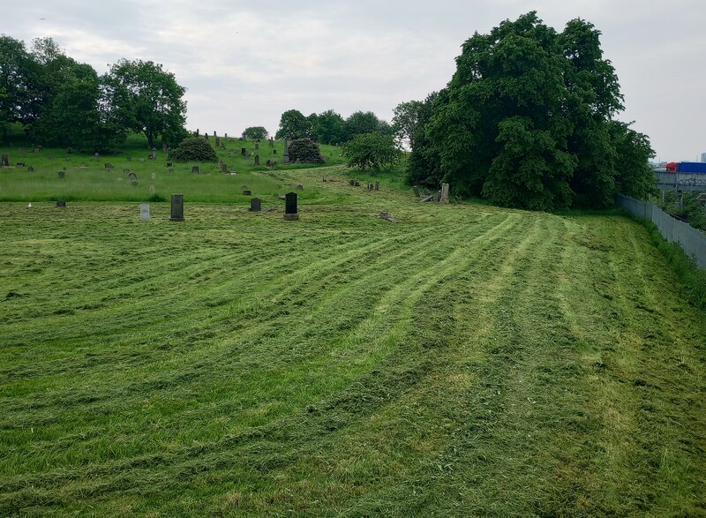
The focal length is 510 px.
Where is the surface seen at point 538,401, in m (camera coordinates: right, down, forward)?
(2.10, 1.61, 5.77)

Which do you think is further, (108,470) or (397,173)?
(397,173)

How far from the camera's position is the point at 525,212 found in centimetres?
2767

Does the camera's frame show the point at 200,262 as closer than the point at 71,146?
Yes

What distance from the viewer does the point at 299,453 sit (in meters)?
4.57

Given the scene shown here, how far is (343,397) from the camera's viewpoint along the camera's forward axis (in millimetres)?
5617

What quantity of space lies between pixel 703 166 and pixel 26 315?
301 feet

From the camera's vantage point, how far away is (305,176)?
4225 centimetres

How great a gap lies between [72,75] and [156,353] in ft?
231

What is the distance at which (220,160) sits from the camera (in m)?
50.0

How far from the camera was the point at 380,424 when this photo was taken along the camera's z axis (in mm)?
5105

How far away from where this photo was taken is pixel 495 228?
20.1 meters

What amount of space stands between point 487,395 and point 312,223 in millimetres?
14539

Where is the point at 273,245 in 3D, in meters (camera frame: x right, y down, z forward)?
(-2.32, -0.39, 14.83)

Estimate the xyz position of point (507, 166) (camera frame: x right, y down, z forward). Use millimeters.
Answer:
(9021, -5397, 29688)

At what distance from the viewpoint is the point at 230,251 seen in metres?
13.9

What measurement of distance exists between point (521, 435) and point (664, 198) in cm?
4992

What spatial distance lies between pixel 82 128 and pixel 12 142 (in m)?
12.1

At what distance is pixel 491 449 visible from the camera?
186 inches

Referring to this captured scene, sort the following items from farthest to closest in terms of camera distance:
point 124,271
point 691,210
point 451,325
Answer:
1. point 691,210
2. point 124,271
3. point 451,325

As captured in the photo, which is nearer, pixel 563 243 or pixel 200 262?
pixel 200 262

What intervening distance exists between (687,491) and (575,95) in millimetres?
29287

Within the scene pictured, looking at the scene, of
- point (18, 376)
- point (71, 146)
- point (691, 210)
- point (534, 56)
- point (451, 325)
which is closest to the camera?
point (18, 376)
